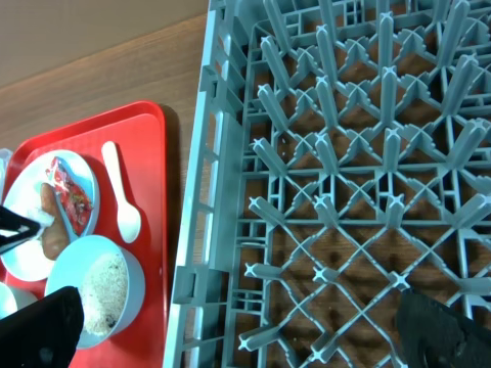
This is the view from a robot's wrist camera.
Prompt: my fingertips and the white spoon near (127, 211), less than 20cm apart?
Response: Nope.

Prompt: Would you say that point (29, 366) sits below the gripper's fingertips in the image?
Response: Yep.

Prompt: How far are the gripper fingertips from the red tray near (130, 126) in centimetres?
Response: 41.7cm.

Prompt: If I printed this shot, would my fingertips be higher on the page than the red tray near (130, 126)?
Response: Nope.

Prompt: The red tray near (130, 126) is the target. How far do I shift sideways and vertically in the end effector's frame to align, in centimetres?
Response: 15.6cm left, then 4.9cm down.

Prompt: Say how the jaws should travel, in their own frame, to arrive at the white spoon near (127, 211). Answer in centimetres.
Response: 14.2cm left, then 13.3cm down, then 28.9cm forward.

